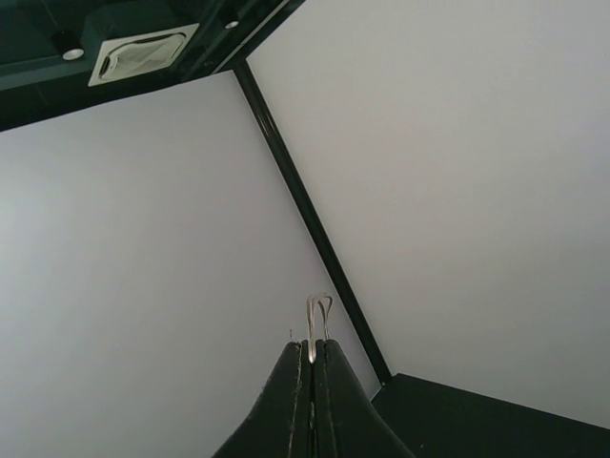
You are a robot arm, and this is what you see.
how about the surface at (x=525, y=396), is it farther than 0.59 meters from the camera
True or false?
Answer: True
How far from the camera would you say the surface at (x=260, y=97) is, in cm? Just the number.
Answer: 91
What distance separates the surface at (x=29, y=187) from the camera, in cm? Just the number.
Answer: 63
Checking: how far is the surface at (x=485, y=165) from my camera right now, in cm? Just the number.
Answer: 61
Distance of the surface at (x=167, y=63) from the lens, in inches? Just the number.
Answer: 154
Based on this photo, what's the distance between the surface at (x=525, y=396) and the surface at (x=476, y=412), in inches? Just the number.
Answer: 4
